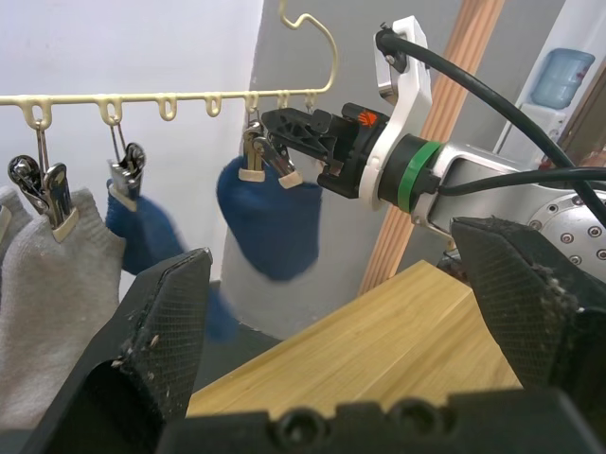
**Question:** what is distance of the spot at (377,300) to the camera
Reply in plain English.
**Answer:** The camera is 0.543 m from the spot at (377,300).

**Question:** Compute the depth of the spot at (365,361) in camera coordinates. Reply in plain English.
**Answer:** Roughly 0.433 m.

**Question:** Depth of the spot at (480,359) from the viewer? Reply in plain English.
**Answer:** It's 0.483 m away.

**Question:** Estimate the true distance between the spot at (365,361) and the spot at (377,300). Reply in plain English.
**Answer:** 0.125 m

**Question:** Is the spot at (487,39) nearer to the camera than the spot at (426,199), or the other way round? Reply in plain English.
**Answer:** The nearer one is the spot at (426,199).

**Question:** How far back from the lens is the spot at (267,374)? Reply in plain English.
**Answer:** The spot at (267,374) sits about 0.380 m away.

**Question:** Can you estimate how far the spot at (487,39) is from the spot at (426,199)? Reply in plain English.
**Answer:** 0.355 m

